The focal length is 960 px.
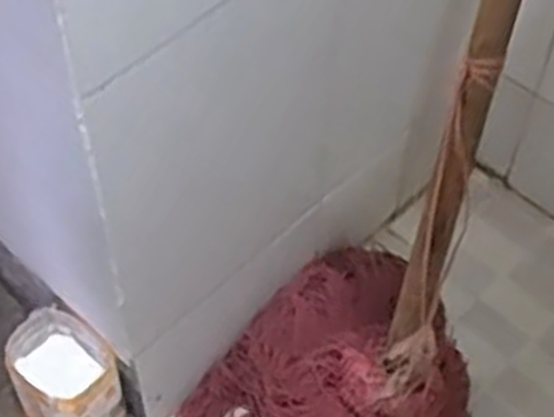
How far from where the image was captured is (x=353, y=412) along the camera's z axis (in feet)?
2.907

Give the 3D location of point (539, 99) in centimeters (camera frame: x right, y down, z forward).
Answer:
(28.1, -11.6, 104.6)

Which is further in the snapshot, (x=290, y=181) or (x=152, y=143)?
(x=290, y=181)

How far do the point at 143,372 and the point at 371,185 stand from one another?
31.9 centimetres

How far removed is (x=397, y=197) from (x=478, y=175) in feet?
0.379

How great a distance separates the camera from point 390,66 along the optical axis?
0.896 meters

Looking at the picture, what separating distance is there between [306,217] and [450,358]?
198 millimetres

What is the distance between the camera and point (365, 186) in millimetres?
1014

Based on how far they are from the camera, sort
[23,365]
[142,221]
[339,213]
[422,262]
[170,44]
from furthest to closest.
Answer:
[339,213] → [23,365] → [422,262] → [142,221] → [170,44]

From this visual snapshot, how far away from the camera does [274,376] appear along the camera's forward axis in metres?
0.922

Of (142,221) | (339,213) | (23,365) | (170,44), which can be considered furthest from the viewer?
(339,213)

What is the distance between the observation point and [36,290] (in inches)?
37.12

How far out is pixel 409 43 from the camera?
0.892m

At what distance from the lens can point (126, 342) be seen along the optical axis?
0.818 meters

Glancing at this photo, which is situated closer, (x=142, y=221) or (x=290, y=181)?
(x=142, y=221)

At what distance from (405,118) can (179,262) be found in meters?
0.307

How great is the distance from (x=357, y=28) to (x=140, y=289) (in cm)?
28.0

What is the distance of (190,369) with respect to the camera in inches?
37.30

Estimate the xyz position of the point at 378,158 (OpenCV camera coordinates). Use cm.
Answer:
(10.4, -5.1, 99.7)

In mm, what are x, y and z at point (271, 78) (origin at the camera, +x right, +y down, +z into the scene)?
(-5, -101, 755)

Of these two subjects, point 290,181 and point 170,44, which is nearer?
point 170,44

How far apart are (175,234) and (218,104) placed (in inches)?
4.92

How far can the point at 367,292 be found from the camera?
0.975 metres
